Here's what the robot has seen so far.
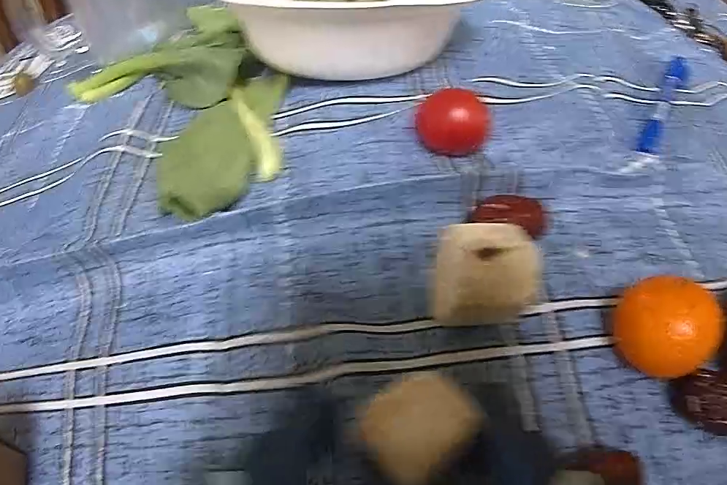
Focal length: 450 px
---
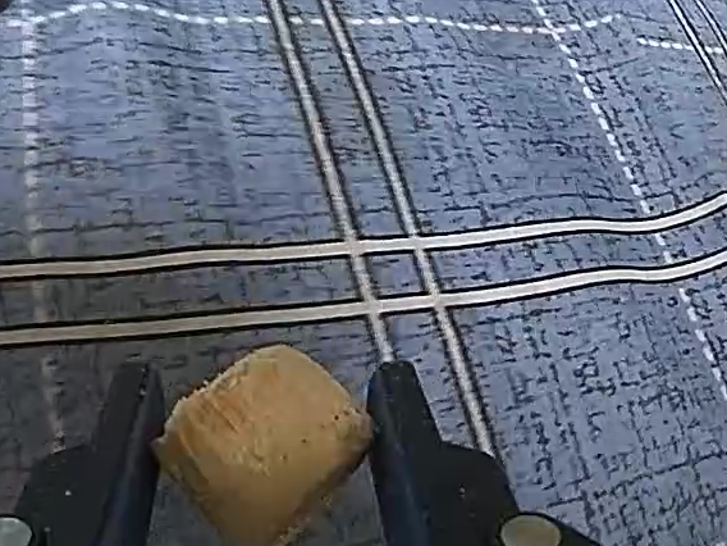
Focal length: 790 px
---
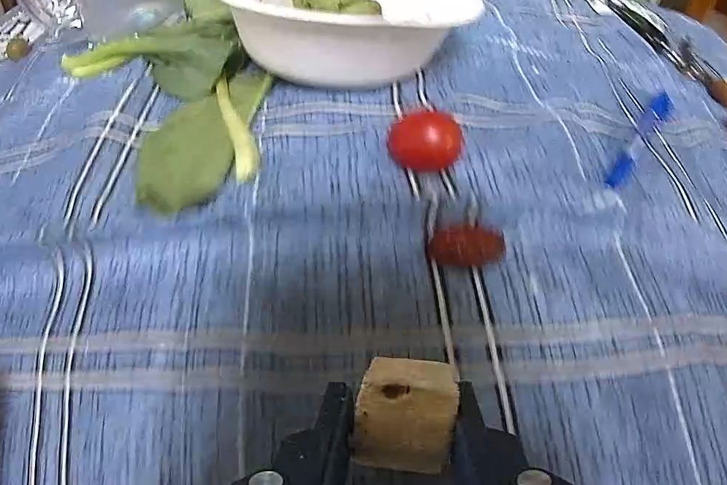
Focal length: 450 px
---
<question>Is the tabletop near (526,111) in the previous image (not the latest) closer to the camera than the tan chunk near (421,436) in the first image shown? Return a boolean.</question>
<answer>false</answer>
